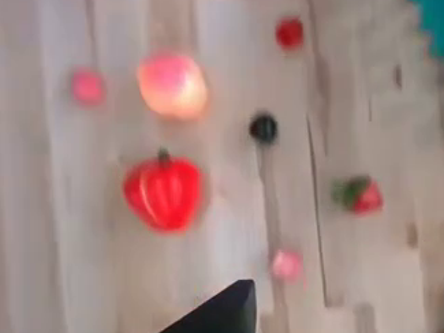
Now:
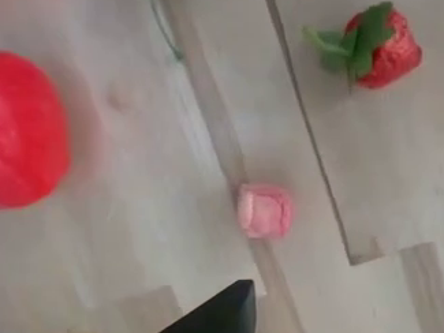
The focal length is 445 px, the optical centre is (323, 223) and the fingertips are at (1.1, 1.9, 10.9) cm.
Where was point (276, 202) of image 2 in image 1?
[292, 262]
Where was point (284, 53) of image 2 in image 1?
[314, 188]
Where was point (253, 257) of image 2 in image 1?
[272, 290]
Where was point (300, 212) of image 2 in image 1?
[303, 271]
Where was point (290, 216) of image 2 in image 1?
[298, 271]
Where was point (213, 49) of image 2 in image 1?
[279, 178]
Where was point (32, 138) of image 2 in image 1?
[185, 201]
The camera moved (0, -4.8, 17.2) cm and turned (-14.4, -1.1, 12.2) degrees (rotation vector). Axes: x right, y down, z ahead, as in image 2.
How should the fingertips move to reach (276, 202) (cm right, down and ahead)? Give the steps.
Match in image 1: (292, 262)
Lens distortion: small
Corrected for the turn = (292, 262) rotated by (14.4, 1.1, -12.2) degrees = (297, 155)
Disparity in y = 155 − 202 = -47 px
Pixels from centre = 155 − 223 = -68 px
Depth = (focal length × move down − pixels from centre × move ahead) / disparity = (445 × (-4.8) − (-68) × 17.2) / (-47) = (-2136 − (-1169.6)) / (-47) = -966.4 / (-47) = 20.6 cm
Right of the camera = (x − centre x) × depth / focal length = (276 − 323) × 20.6 / 445 = -2.2 cm
Down from the camera = (y − centre y) × depth / focal length = (202 − 223) × 20.6 / 445 = -1.0 cm
Offset = (right, down, depth) − fingertips = (-2.2, -1.0, 20.6) − (1.1, 1.9, 10.9) = (-3.3, -2.9, 9.7) cm
Between the fingers? no
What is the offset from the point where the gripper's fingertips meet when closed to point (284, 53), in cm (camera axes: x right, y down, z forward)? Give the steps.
Match in image 1: (314, 188)
Lens distortion: small
Corrected for the turn = (314, 188) rotated by (14.4, 1.1, -12.2) degrees = (302, 74)
Disparity in y = 74 − 53 = 21 px
Pixels from centre = 74 − 223 = -149 px
Depth = (focal length × move down − pixels from centre × move ahead) / disparity = (445 × (-4.8) − (-149) × 17.2) / 21 = (-2136 − (-2562.8)) / 21 = 426.8 / 21 = 20.3 cm
Right of the camera = (x − centre x) × depth / focal length = (284 − 323) × 20.3 / 445 = -1.8 cm
Down from the camera = (y − centre y) × depth / focal length = (53 − 223) × 20.3 / 445 = -7.8 cm
Offset = (right, down, depth) − fingertips = (-1.8, -7.8, 20.3) − (1.1, 1.9, 10.9) = (-2.9, -9.7, 9.4) cm
Between the fingers? no
